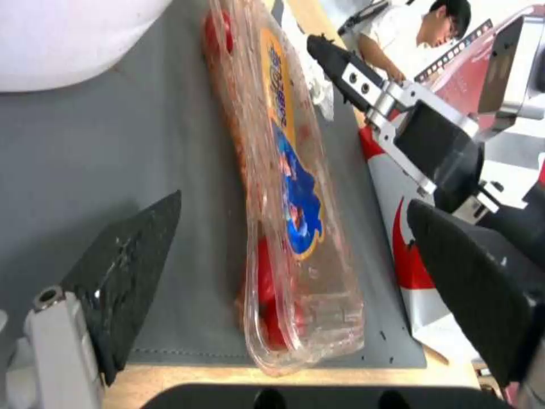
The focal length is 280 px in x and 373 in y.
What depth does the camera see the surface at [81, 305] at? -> The surface at [81, 305] sits about 2.7 in away.
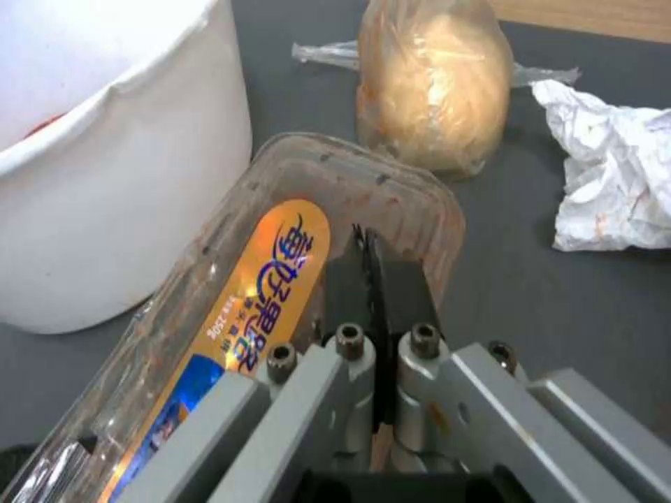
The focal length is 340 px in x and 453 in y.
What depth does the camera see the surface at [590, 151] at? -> The surface at [590, 151] sits about 6.6 in away.
